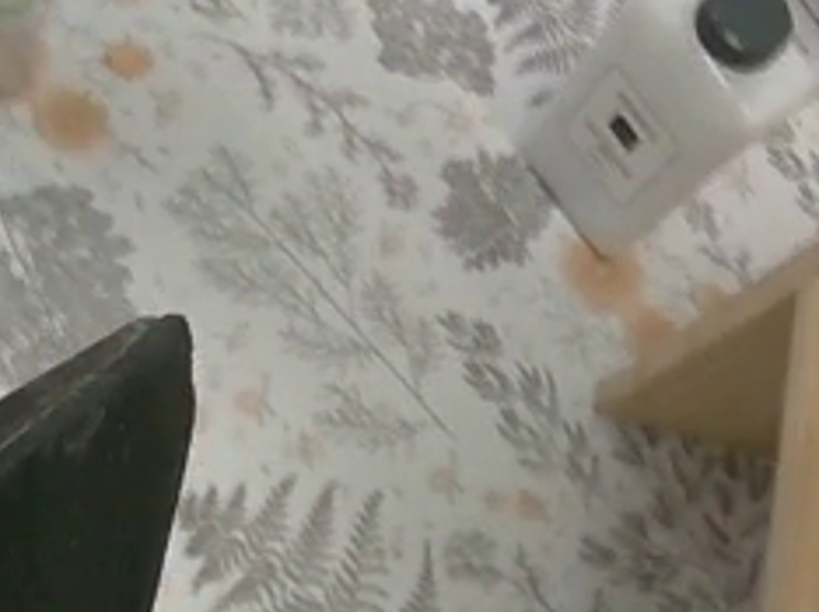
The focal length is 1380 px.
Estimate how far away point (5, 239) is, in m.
0.575
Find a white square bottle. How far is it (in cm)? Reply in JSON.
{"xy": [694, 68], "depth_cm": 52.1}
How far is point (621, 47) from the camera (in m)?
0.550
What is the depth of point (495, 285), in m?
0.638
